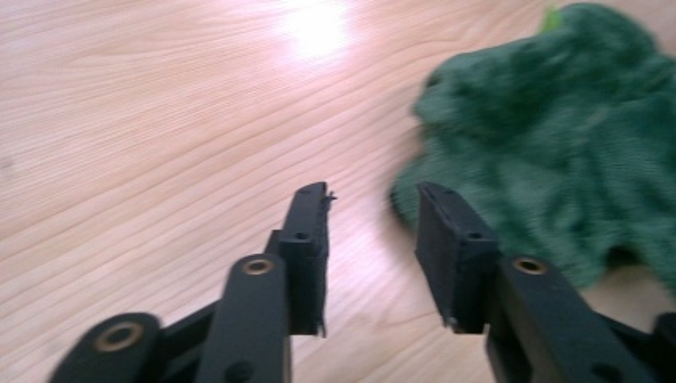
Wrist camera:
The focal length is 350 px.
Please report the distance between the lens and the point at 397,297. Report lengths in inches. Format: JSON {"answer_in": 6.2}
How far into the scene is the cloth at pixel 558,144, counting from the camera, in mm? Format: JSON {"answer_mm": 162}
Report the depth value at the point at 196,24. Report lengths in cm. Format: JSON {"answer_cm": 24.2}
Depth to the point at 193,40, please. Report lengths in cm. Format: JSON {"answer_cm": 23.4}
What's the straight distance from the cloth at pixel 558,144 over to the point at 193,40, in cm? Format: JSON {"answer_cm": 22.9}
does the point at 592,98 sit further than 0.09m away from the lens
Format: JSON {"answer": true}
